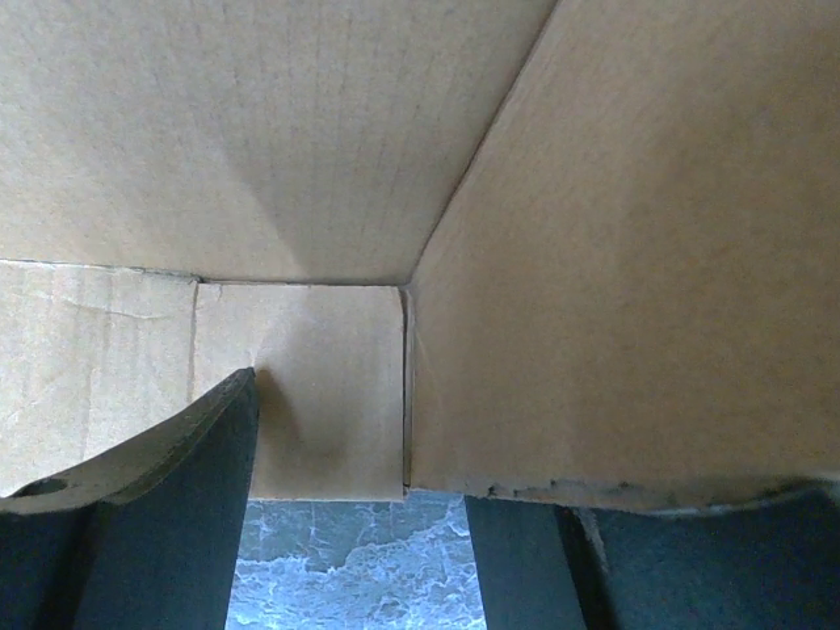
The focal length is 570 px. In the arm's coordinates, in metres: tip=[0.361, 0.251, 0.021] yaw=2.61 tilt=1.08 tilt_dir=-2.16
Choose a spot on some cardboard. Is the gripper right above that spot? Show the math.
Cardboard: at (666, 281)
Going straight down, the gripper lands at: (352, 381)
Offset right in the image ≈ 0.018 m
Offset up in the image ≈ 0.000 m
Image right, in the arm's axes = (cos(yaw), sin(yaw)) = (cos(2.61), sin(2.61)) = (-0.862, 0.507)
Image up, in the arm's axes = (-sin(yaw), cos(yaw)) = (-0.507, -0.862)
Move = offset right × image right + offset up × image up = 0.018 × (-0.862, 0.507) + 0.000 × (-0.507, -0.862) = (-0.016, 0.009) m
Target = tip + move = (0.361, 0.251) + (-0.016, 0.009) = (0.345, 0.260) m
Distance to move = √((-0.016)² + 0.009²) = 0.018 m
Lined up (within 0.02 m)? 0.018 < 0.02, so yes
